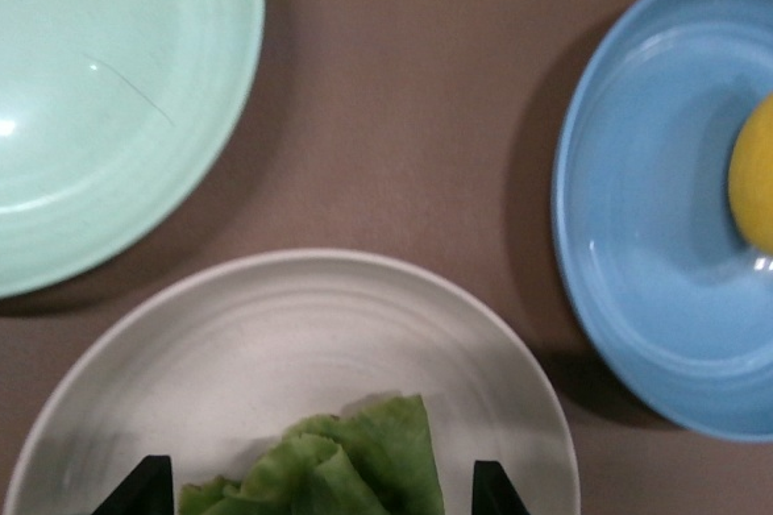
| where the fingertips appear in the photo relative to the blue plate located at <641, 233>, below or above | Below |
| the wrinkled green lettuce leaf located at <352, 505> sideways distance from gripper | Right by 9 mm |
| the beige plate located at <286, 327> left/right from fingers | Left by 15 mm |
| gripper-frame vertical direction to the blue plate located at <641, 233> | Up |
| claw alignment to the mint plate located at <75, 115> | Left by 84 mm, then up by 121 mm |
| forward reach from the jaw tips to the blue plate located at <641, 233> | 63 mm |
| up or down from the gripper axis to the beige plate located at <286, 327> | Up |
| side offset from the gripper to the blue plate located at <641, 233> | Right by 134 mm |
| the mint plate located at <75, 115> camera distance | 171 mm |
